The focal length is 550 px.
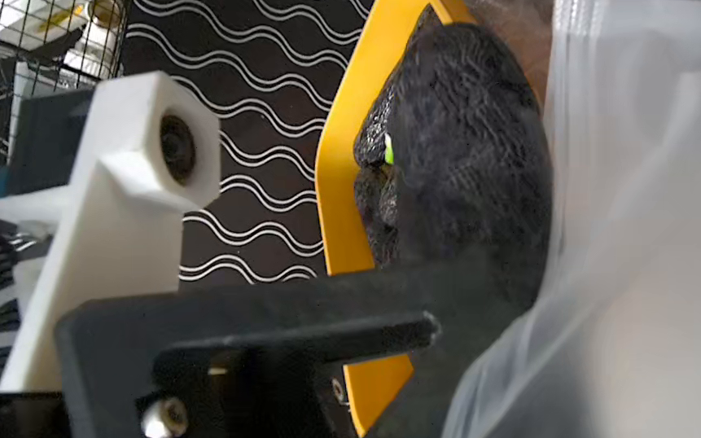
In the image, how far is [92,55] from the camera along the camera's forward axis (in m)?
0.47

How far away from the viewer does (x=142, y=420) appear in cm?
10.7

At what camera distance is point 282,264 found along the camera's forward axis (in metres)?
0.64

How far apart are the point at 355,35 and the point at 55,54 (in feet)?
1.13

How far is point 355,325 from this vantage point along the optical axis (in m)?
0.12

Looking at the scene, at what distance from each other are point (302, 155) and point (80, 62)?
0.25 metres

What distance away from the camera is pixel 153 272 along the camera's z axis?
0.447 ft

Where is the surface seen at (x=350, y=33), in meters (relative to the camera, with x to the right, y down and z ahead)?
(0.005, -0.216, 0.685)

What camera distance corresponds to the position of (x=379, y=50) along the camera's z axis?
0.55 m

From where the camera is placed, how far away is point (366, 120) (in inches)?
23.28

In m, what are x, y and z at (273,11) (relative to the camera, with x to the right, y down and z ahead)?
(-0.084, -0.226, 0.653)

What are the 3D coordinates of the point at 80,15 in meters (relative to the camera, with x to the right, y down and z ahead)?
(-0.199, -0.144, 0.448)

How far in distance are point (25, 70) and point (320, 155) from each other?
284 mm

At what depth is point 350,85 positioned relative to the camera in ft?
1.91

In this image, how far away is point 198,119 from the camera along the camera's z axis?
15.3 centimetres
